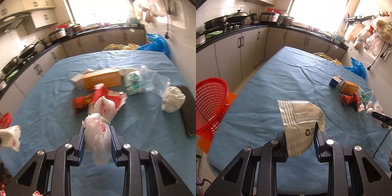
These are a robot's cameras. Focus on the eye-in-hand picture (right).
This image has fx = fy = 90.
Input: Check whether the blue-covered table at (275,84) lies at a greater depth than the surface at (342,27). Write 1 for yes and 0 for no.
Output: 0
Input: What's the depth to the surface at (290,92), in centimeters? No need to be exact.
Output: I'd say 28 cm.
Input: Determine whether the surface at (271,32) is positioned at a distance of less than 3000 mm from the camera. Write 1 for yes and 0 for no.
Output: 1
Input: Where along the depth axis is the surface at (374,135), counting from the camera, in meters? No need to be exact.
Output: Maybe 0.24 m.
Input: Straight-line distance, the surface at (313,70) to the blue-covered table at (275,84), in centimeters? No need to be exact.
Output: Close to 22 cm.
